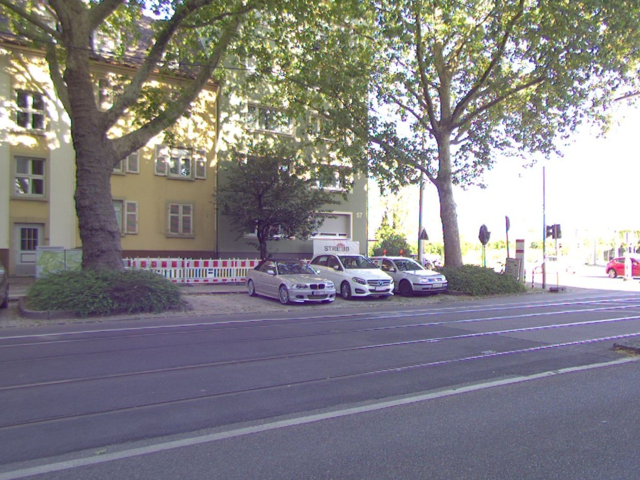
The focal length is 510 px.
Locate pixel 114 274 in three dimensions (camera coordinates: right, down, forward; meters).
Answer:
(-5.47, 0.90, 13.95)

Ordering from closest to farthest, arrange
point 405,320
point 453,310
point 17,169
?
point 405,320 → point 453,310 → point 17,169

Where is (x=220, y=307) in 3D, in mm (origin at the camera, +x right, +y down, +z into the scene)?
(-2730, 1798, 14206)

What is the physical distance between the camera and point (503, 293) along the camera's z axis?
18.7m

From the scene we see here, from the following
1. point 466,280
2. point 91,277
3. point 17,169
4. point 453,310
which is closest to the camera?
point 453,310

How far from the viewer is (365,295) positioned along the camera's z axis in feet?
59.5

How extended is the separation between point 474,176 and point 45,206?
20.6 meters

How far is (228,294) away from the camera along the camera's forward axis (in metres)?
17.5

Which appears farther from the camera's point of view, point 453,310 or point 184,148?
point 184,148

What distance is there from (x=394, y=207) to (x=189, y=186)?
1613 inches

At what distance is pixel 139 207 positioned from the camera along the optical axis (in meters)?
26.4

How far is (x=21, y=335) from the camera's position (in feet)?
28.8

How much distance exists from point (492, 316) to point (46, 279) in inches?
441

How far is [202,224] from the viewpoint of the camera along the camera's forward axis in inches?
1104

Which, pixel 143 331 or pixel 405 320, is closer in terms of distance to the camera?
pixel 143 331

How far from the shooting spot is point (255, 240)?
2902cm

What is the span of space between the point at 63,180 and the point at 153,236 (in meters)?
4.77

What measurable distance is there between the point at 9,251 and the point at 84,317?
14.0 m

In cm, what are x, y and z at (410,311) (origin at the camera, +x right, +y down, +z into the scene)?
(219, 165, 1221)

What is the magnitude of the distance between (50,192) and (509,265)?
20931 mm

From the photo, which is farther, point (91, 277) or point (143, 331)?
point (91, 277)

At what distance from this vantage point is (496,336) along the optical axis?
854 centimetres

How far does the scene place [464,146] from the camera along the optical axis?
26471 mm
